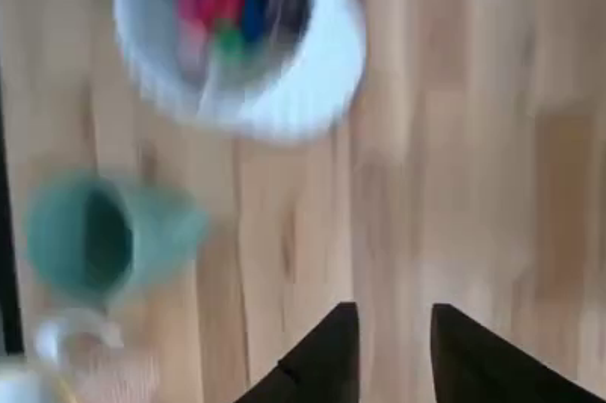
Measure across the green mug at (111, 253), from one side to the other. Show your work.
Physical span ≈ 8.2 cm
Edges: (104, 301), (124, 179)
Apparent span = √((124 − 104)² + (301 − 179)²) = 124 px
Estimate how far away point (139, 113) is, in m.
0.404
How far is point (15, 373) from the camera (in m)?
0.327
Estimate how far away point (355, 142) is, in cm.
36.8
